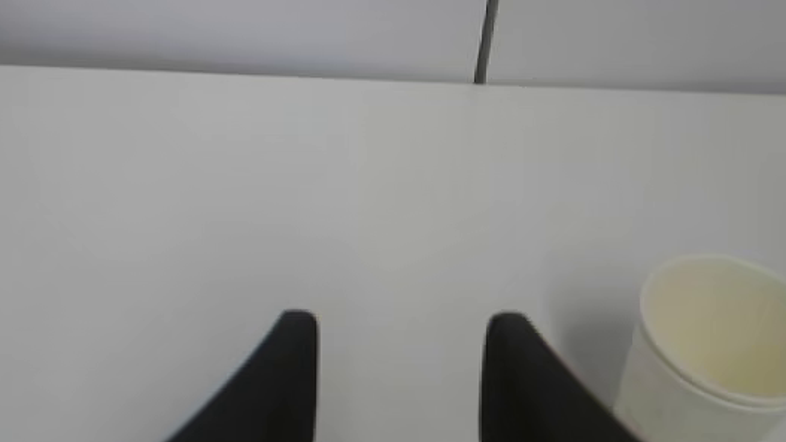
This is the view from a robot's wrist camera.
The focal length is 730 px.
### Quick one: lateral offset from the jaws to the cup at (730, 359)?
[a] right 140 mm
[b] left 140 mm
a

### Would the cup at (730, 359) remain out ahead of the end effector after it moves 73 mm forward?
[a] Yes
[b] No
a

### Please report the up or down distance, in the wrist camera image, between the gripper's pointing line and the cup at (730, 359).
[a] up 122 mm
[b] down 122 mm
b

